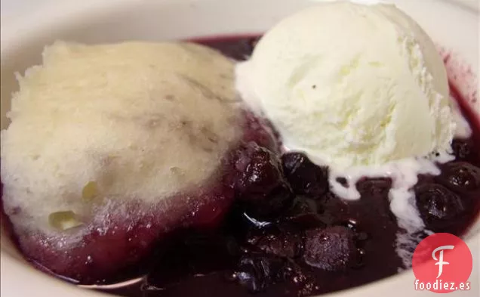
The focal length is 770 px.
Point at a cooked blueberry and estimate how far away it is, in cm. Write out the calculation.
Location: (438, 205)
Opposite edges: (415, 187), (454, 219)
Size in pixels = √((454 − 415)² + (219 − 187)²) = 50 px
True size ≈ 1.2 cm
Depth = focal length × true size / size in pixels = 770 × 1.2 / 50 = 18.5 cm
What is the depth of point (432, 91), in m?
0.197
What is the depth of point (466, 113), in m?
0.219
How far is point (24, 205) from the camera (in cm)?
17.5
